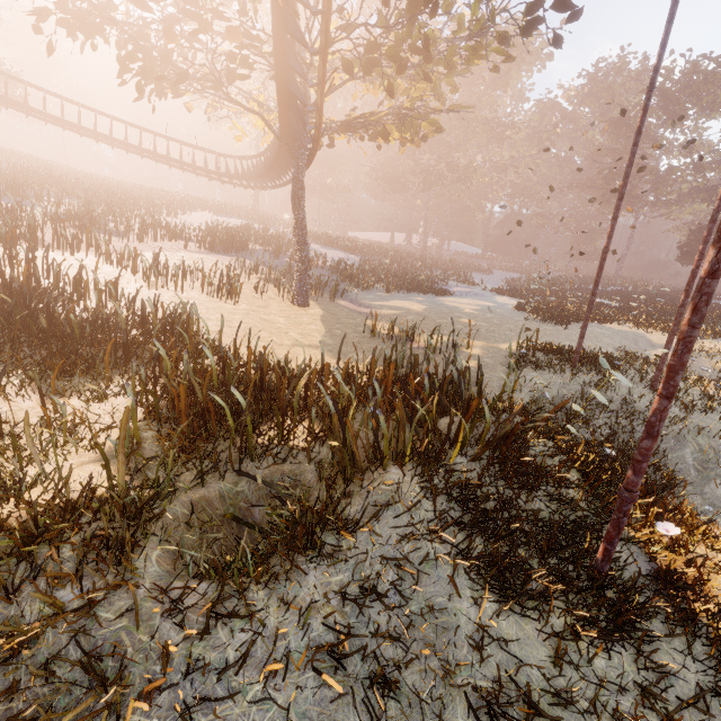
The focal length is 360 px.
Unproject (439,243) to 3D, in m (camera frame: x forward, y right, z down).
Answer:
(65.44, 14.42, -21.16)

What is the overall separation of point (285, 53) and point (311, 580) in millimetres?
13201

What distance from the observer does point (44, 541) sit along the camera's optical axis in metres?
3.54

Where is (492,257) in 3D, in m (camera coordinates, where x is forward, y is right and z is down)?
(75.88, 27.86, -21.70)

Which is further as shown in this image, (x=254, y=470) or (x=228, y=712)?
(x=254, y=470)

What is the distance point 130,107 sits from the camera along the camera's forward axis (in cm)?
6731

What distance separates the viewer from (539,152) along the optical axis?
54156mm

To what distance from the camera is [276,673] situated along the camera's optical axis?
288cm

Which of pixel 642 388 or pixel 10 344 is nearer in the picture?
pixel 10 344

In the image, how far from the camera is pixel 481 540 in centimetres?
500

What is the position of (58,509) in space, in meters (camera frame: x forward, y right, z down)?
(3.78, -3.17, 1.56)

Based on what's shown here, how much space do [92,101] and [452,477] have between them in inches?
2940

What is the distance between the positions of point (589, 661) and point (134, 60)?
56.8ft

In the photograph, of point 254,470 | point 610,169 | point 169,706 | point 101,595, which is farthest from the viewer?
point 610,169

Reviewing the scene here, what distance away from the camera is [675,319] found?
9930 millimetres

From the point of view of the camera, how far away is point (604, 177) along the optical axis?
45.7 meters

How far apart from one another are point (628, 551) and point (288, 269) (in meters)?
18.9

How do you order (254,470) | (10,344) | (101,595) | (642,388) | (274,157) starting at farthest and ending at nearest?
(274,157) > (642,388) > (10,344) > (254,470) > (101,595)

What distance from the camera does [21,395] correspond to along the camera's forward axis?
21.3 ft

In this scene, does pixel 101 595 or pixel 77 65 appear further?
pixel 77 65

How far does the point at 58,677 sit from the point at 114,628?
0.43 metres

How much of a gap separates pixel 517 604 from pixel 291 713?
2702 millimetres

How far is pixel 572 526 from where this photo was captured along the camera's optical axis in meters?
5.65
